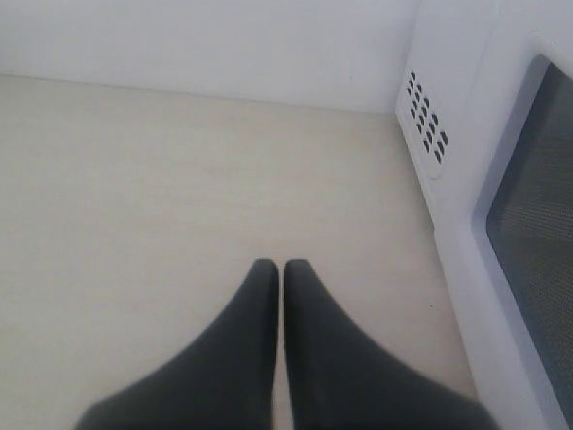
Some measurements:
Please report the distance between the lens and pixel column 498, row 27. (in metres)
Close to 0.35 metres.
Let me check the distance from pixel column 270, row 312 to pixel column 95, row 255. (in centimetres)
I get 35 centimetres.
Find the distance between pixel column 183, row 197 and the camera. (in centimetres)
48 centimetres, roughly.
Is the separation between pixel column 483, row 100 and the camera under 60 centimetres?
Yes
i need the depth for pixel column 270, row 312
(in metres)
It's 0.09 metres away.
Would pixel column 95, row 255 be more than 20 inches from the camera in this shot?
No
